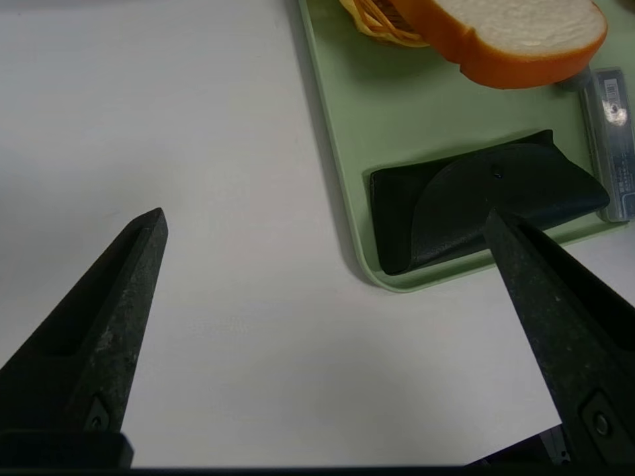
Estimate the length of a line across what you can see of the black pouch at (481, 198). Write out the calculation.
Actual span ≈ 16.2 cm
Edge pixels: (373, 226), (587, 172)
Span in the image = √((587 − 373)² + (226 − 172)²) = 221 px
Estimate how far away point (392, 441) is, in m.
0.302
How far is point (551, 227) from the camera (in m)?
0.305
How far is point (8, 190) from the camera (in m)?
0.249
